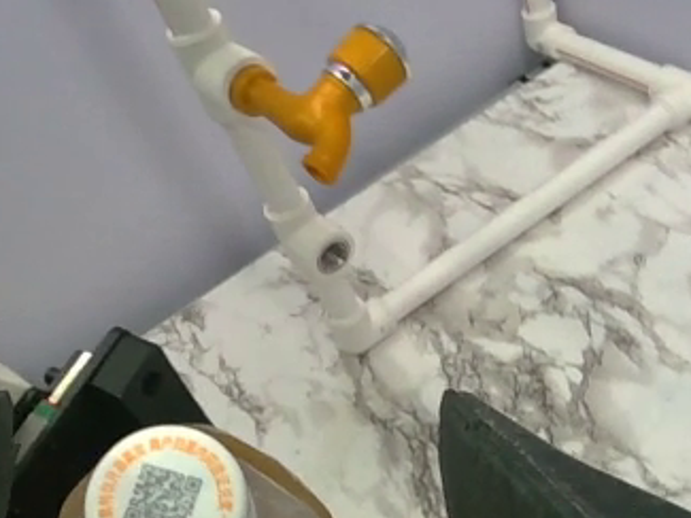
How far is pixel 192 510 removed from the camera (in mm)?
138

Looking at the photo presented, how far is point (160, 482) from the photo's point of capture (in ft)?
0.461

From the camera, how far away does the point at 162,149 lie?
0.747m

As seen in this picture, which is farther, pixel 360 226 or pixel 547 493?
pixel 360 226

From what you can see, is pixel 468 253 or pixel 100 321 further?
pixel 100 321

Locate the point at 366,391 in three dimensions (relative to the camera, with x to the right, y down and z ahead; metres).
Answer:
(0.016, 0.108, 0.677)

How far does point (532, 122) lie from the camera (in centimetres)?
83.6

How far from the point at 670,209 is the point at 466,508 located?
64.1 centimetres

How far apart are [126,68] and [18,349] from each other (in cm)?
28.9

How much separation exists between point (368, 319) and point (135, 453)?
543 millimetres

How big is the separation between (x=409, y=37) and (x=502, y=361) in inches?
13.60

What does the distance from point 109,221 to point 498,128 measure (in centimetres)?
38.7

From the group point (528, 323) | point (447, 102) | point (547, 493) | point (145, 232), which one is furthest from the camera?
point (447, 102)

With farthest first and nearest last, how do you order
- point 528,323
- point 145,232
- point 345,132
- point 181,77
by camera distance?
1. point 145,232
2. point 181,77
3. point 528,323
4. point 345,132

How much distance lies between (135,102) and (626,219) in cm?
42.4

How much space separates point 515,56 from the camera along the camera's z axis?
3.002 feet

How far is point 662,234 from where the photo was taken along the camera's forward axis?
0.697m

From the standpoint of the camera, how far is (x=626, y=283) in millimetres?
675

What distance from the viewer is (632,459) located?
57.6 centimetres

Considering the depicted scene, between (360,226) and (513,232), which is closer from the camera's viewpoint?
(513,232)

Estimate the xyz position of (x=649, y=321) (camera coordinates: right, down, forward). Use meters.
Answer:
(0.225, 0.048, 0.646)

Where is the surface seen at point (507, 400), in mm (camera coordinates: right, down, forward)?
(119, 106, 634)

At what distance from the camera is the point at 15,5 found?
618 mm
